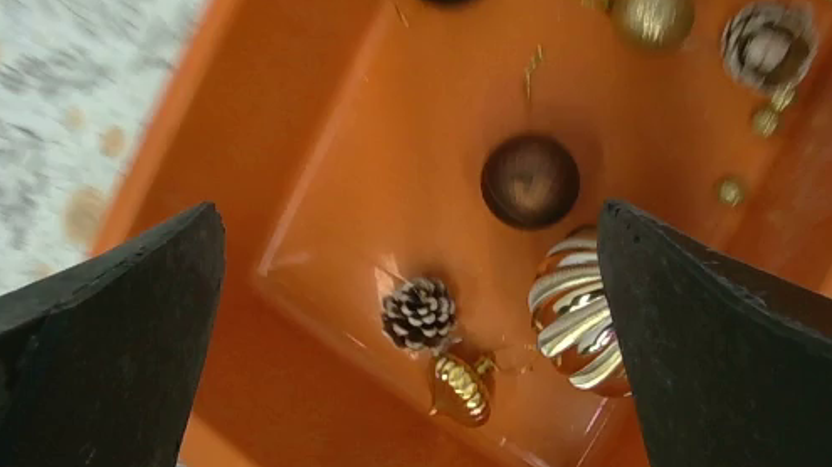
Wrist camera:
Q1. If the camera swivels sideways, in which direction, right or left, does the frosted pinecone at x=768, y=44 get centred before it is lost?
A1. Right

Q2. To keep a napkin apart from the frosted pinecone, which side of the photo, left or right, should it be placed on?
A2. Left

